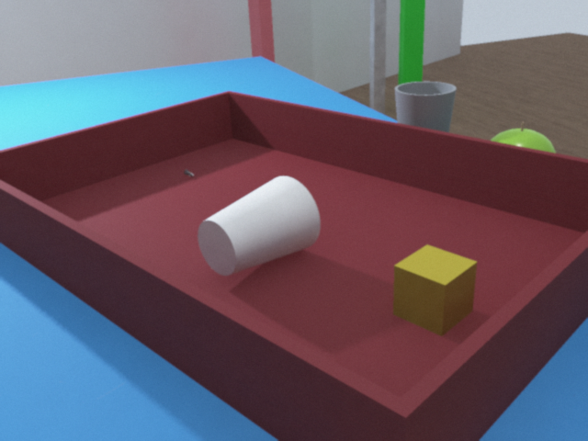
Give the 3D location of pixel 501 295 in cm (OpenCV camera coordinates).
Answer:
(17.3, 6.2, 50.3)

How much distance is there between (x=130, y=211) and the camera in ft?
2.30

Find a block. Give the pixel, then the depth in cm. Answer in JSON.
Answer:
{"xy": [434, 288], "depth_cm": 44.6}

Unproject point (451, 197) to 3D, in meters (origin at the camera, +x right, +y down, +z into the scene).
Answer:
(0.181, -0.026, 0.691)

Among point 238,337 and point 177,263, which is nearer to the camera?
point 238,337

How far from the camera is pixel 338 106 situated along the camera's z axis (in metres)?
1.10

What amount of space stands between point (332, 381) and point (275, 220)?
236 millimetres

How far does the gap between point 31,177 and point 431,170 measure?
0.48m

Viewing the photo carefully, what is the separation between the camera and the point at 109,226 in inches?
26.24

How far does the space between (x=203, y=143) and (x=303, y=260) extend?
15.38 inches

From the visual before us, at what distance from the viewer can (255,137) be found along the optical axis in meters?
0.90

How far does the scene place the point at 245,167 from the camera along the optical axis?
818 mm

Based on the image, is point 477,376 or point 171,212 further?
point 171,212

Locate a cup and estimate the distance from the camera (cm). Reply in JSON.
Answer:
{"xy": [260, 227], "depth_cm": 52.2}

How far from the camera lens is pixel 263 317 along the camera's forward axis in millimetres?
491

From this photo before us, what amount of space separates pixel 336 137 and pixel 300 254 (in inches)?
9.84

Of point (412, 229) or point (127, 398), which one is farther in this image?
point (412, 229)

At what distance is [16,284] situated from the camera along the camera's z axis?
1.857ft

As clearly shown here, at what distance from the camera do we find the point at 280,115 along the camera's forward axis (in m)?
0.85
